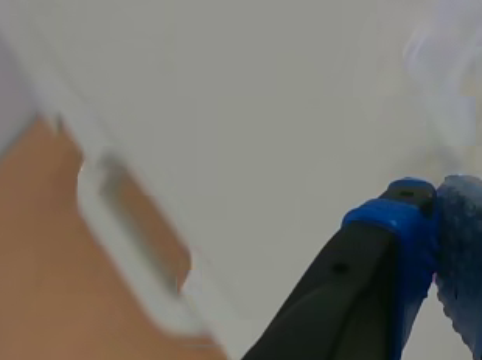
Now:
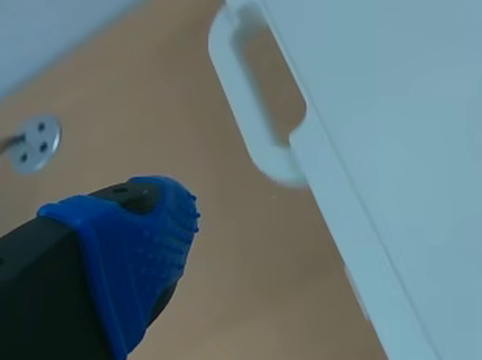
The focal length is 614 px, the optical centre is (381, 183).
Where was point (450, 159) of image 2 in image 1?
hidden
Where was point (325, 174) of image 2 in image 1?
[224, 323]
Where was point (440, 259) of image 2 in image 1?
out of view
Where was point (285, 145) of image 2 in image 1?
[180, 296]
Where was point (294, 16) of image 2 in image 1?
[158, 158]
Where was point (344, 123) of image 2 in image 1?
[231, 263]
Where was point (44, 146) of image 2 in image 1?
out of view
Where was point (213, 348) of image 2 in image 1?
out of view
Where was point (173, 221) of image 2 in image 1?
on the gripper
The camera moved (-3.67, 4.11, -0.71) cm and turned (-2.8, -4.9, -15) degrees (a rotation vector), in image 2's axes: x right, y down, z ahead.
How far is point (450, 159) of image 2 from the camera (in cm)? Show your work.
Same point in image 1: hidden, so can't triangulate
Depth by eye ≈ 30.5 cm
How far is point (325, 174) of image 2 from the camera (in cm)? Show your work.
Same point in image 1: (224, 323)
Lens distortion: small
Without the rotation = (224, 323) rotated by (2.8, 4.9, 15) degrees = (253, 252)
Shift in y = 252 - 174 = 78 px
Pixels from centre = 252 - 183 = 69 px
Depth = (focal length × move down - pixels from centre × move ahead) / shift = (614 × 4.11 - 69 × (-0.71)) / 78 = (2523.54 - (-48.99)) / 78 = 2572.53 / 78 = 33.0 cm
